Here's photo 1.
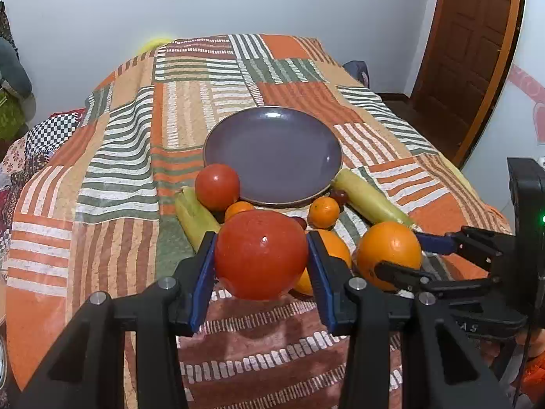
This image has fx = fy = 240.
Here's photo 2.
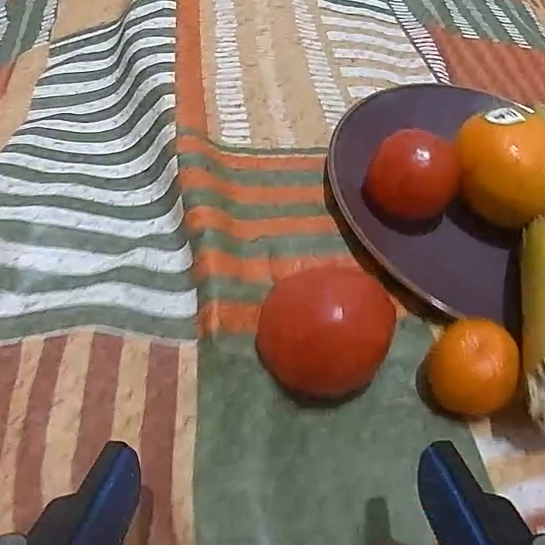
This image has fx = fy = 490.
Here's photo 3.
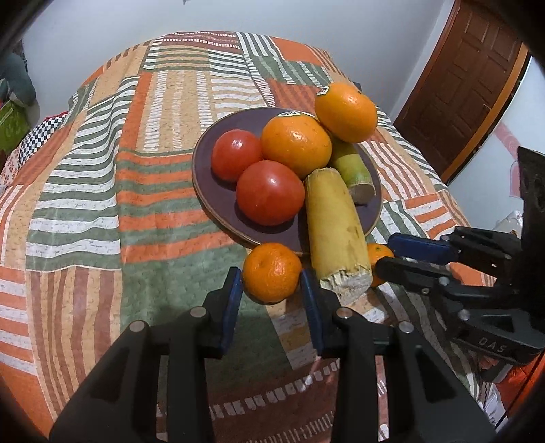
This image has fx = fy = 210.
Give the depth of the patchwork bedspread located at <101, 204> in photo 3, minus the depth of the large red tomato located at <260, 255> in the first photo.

58 mm

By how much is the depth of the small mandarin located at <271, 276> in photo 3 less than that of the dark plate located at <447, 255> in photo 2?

116 mm

